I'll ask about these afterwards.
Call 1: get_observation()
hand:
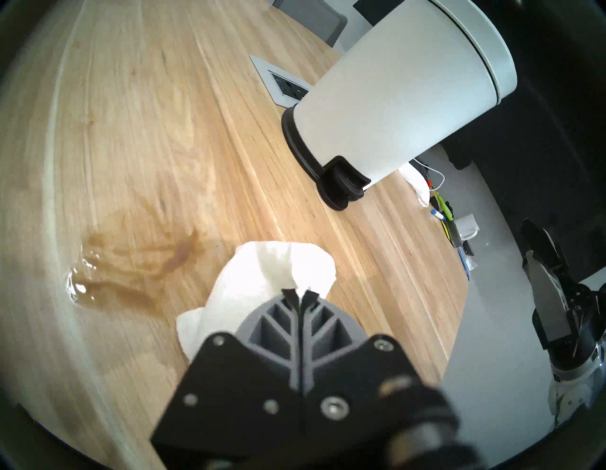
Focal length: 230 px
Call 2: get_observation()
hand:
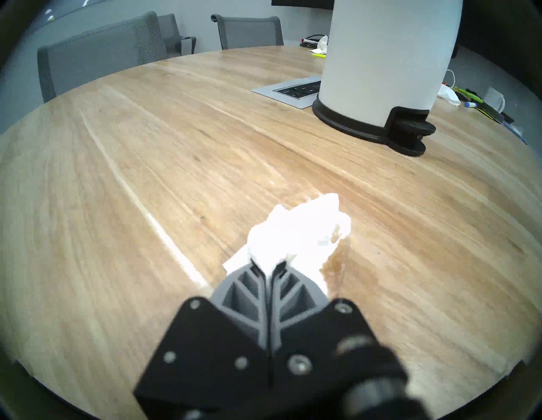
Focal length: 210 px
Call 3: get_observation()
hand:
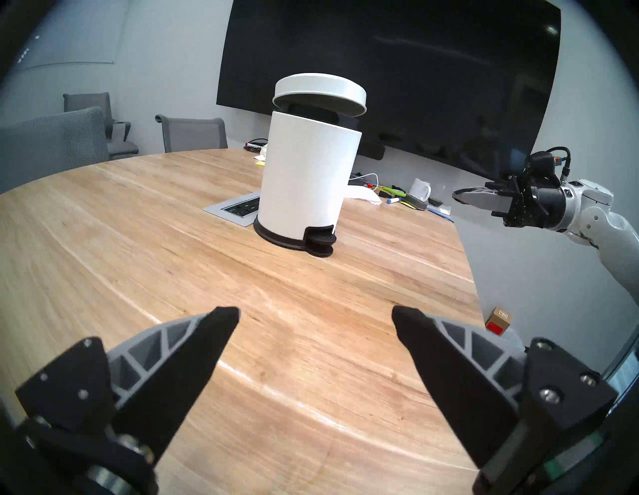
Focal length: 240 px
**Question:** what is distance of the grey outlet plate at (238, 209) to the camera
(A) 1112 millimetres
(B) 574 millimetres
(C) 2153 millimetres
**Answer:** B

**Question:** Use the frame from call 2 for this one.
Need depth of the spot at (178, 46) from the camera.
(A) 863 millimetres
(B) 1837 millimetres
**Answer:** B

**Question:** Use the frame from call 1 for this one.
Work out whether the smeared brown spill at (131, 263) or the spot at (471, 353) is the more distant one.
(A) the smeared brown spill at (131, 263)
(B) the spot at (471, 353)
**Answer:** B

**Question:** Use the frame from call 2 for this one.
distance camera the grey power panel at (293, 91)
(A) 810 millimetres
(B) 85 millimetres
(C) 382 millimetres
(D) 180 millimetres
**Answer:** C

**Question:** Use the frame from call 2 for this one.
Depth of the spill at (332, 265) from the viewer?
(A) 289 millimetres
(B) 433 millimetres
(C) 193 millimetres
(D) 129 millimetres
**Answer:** D

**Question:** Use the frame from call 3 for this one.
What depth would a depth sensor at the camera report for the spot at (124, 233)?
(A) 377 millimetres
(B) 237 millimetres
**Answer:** A

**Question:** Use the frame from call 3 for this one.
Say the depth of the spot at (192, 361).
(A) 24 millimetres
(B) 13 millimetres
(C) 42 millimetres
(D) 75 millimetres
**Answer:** D

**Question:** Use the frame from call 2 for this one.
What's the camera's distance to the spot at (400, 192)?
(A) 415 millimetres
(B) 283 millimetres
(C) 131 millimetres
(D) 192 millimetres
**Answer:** D

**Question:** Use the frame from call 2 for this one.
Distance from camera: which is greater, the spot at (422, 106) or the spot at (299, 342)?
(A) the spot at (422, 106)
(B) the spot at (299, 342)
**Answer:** A

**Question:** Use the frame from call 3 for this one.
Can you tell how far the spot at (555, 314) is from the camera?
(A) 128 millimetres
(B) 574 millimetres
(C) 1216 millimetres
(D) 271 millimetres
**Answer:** C

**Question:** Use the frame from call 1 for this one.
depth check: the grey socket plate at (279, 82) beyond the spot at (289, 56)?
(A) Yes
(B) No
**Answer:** B

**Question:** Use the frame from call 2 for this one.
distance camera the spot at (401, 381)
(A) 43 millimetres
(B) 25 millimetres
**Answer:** A

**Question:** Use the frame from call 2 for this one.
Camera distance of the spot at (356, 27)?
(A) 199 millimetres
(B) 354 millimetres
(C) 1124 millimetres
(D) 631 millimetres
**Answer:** A

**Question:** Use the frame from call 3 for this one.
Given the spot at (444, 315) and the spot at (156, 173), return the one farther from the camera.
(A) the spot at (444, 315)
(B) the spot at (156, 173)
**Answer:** B

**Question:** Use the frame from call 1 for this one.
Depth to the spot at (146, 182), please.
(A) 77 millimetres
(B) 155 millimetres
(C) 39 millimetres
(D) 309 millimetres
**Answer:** B

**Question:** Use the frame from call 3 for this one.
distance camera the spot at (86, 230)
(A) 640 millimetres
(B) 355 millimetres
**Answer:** B

